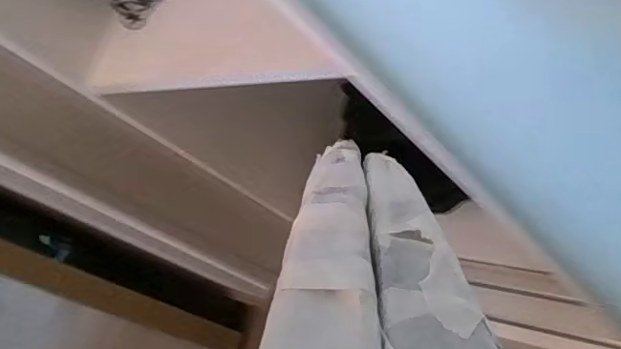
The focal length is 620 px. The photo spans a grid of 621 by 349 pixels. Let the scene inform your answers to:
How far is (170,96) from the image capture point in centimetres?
81.1

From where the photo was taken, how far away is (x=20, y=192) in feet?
2.563

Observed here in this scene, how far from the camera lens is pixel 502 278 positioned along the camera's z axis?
2.727 ft

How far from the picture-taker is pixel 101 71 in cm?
74.2

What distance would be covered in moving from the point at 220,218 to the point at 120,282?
0.191 metres

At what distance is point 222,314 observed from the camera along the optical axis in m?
1.081

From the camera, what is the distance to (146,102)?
0.789m

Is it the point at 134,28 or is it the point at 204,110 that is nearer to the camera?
the point at 134,28

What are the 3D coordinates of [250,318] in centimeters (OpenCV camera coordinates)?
(-11.0, 26.8, 112.9)

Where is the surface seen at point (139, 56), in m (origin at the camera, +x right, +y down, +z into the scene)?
(-0.190, -0.131, 0.691)

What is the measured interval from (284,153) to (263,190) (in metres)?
0.066

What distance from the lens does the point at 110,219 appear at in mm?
855

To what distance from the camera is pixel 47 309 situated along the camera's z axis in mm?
1637

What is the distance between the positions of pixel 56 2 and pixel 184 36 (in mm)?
173

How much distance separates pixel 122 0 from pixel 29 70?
0.436 feet

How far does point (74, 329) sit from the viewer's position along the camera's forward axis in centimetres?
152.0

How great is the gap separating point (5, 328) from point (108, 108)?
49.39 inches

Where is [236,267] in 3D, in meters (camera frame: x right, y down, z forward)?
(-0.118, 0.150, 0.977)

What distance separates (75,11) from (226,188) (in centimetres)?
32.6
